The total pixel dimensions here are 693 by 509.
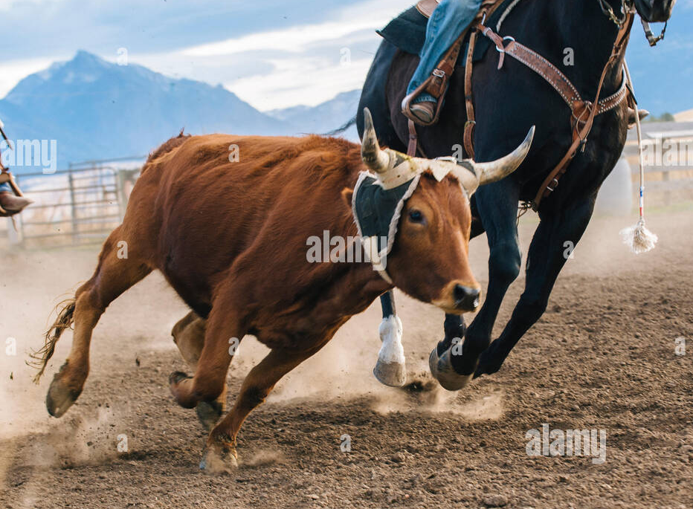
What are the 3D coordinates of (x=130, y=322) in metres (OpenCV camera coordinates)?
(-2.14, 0.68, 8.46)

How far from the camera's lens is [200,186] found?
4.40m

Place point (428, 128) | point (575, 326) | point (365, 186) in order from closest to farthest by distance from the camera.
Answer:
1. point (365, 186)
2. point (428, 128)
3. point (575, 326)

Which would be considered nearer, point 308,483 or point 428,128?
point 308,483

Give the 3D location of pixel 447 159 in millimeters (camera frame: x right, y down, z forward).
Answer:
(427, -402, 3648)

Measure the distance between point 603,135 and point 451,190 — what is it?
1.45 m

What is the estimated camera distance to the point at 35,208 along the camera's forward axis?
1886 centimetres

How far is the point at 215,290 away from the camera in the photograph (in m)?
4.14

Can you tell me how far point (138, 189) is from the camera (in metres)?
4.82

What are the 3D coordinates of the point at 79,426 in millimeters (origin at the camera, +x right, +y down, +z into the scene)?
(-1580, 1015, 5033)

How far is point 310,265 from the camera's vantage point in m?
3.77

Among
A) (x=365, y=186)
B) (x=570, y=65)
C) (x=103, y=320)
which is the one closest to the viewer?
(x=365, y=186)

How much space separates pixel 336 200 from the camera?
3.84 m

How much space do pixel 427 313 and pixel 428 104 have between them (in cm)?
343

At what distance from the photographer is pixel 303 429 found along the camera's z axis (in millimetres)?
4733

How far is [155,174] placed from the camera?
15.8 feet

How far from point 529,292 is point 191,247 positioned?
1805 mm

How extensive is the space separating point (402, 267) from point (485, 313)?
3.40 feet

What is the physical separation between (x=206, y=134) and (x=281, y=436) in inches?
70.5

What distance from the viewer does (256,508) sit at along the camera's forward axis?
3503mm

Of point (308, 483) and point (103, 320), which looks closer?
point (308, 483)

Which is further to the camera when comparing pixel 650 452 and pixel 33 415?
pixel 33 415

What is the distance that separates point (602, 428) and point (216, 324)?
2016mm
